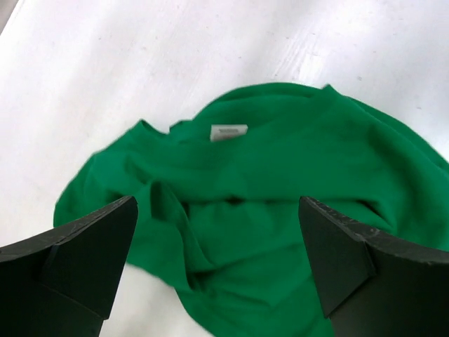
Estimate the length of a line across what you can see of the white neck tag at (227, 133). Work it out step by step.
True span ≈ 3.5 cm
Edges: (210, 133), (245, 133)
Span in pixels = 245 − 210 = 35 px
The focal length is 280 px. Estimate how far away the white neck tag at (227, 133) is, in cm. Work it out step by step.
Depth = focal length × true span / span in pixels = 280 × 3.5 / 35 = 28.0 cm
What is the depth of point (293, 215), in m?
0.245
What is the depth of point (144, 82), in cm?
33.0
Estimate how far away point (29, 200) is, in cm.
34.1
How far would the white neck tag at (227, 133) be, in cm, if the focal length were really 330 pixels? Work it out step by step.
Depth = focal length × true span / span in pixels = 330 × 3.5 / 35 = 33.0 cm
